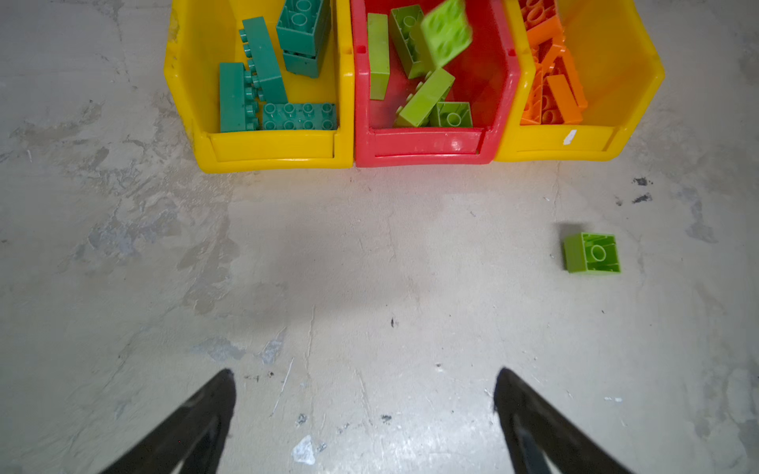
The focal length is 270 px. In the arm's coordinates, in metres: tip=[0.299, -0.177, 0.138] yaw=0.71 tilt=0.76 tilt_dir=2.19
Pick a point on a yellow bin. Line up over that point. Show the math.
Yellow bin: pixel (554, 141)
Going straight down, the gripper lands at: (349, 343)
Offset right in the image ≈ 0.175 m
Offset up in the image ≈ 0.153 m
Image right, in the arm's axes = (cos(yaw), sin(yaw)) = (cos(0.71), sin(0.71)) = (0.758, 0.652)
Image up, in the arm's axes = (-sin(yaw), cos(yaw)) = (-0.652, 0.758)
Move = offset right × image right + offset up × image up = 0.175 × (0.758, 0.652) + 0.153 × (-0.652, 0.758) = (0.033, 0.230) m
New position = tip + move = (0.299, -0.177) + (0.033, 0.230) = (0.332, 0.053) m
Distance to move = √(0.033² + 0.230²) = 0.232 m
Lined up before moving (within 0.02 m)? 0.232 ≥ 0.02, so no
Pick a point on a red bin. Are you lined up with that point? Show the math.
Red bin: pixel (423, 143)
Going straight down, the gripper lands at: (349, 343)
Offset right in the image ≈ 0.057 m
Offset up in the image ≈ 0.145 m
Image right, in the arm's axes = (cos(yaw), sin(yaw)) = (cos(0.71), sin(0.71)) = (0.758, 0.652)
Image up, in the arm's axes = (-sin(yaw), cos(yaw)) = (-0.652, 0.758)
Move = offset right × image right + offset up × image up = 0.057 × (0.758, 0.652) + 0.145 × (-0.652, 0.758) = (-0.051, 0.147) m
New position = tip + move = (0.299, -0.177) + (-0.051, 0.147) = (0.248, -0.030) m
Distance to move = √((-0.051)² + 0.147²) = 0.156 m
Lined up (within 0.02 m)? 0.156 ≥ 0.02, so no
